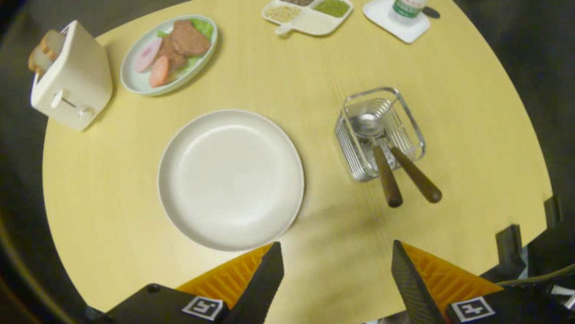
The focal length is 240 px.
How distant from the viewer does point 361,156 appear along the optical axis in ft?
0.95

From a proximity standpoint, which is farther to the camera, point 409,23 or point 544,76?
point 544,76

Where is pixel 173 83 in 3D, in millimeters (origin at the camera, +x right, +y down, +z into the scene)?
(-190, -135, 343)

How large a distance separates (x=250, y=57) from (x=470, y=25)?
0.59m

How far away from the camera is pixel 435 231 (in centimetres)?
29.8

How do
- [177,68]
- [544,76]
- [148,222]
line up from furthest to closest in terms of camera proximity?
1. [544,76]
2. [177,68]
3. [148,222]

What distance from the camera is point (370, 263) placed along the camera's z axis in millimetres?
295

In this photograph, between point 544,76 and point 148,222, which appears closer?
point 148,222

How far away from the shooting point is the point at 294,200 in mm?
306

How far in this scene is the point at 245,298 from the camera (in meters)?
0.09

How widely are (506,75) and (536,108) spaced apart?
1.252 feet

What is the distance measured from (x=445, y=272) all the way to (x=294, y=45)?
43.0 cm

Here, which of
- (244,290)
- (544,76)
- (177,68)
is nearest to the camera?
(244,290)

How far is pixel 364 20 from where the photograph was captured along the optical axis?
16.04 inches

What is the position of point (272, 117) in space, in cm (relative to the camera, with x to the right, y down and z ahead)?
(-2.4, -7.4, 35.6)

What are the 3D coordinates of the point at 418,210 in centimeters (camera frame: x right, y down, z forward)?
(18.5, 8.4, 30.9)

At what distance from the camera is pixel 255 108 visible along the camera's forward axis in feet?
1.19

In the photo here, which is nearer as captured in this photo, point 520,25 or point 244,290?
point 244,290

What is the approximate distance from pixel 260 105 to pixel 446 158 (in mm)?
308

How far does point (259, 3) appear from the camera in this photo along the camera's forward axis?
16.73 inches

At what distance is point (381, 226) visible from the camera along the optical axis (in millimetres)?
308

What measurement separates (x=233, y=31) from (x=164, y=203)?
1.190 feet

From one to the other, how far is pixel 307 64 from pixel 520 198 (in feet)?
1.59
